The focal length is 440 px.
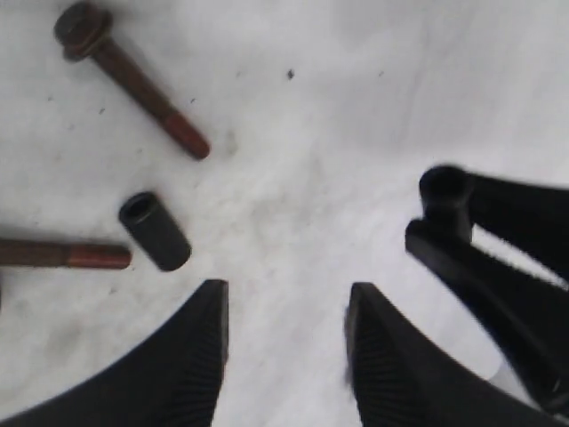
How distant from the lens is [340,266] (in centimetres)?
30.6

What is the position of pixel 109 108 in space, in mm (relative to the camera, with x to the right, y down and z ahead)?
(-68, -33, 171)

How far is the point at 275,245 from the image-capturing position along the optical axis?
0.258 meters

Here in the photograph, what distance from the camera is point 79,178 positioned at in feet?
0.575

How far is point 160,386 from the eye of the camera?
6.8 cm

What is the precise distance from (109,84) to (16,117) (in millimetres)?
34

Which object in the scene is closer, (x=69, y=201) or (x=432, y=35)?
(x=69, y=201)

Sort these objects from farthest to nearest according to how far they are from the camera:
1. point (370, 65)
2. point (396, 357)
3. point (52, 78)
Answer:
point (370, 65)
point (52, 78)
point (396, 357)

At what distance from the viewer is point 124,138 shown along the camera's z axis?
18.0 centimetres

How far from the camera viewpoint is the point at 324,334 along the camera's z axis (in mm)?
328

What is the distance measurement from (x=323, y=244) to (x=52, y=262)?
0.161m

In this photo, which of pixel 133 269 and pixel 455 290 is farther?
pixel 133 269

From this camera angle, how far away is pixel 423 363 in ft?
0.256

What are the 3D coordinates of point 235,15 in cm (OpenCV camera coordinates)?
(-2.1, -7.6, 18.7)

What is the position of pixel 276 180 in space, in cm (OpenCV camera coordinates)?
(-0.5, -0.8, 23.9)

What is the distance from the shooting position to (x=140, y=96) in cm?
16.7

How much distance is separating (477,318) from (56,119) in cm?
16.7

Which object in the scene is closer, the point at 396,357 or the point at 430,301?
the point at 396,357

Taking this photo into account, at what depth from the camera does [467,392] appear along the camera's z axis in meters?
0.069

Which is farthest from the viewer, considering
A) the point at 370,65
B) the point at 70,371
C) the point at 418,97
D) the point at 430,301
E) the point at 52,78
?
the point at 430,301

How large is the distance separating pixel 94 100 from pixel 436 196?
131mm

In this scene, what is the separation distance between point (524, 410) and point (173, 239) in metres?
0.158

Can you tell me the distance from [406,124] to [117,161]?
0.187m
